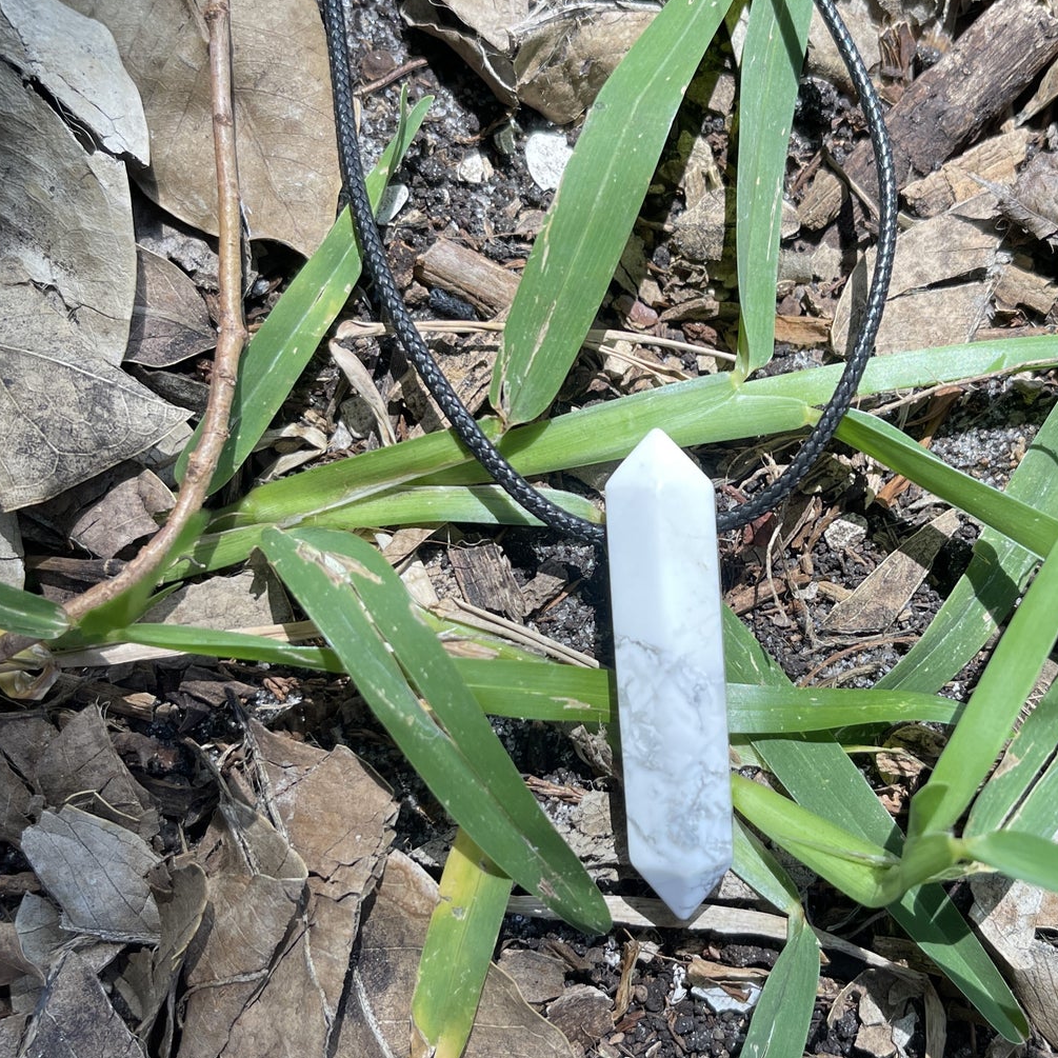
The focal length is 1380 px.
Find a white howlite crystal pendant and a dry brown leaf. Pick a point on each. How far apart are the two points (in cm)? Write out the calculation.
White howlite crystal pendant: at (672, 670), depth ≈ 10.7 cm
Dry brown leaf: at (32, 119), depth ≈ 11.2 cm
Difference in the image plane ≈ 6.8 cm
Depth difference = 11.2 - 10.7 = 0.5 cm
Straight-line distance = √(difference in the image plane² + depth difference²) = √(6.8² + 0.5²) = 6.8 cm
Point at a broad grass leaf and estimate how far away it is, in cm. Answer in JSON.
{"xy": [606, 188], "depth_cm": 11.4}
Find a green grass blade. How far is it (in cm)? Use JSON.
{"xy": [674, 417], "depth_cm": 11.6}
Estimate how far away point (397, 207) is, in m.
0.123
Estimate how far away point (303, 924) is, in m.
0.110
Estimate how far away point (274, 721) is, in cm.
11.8
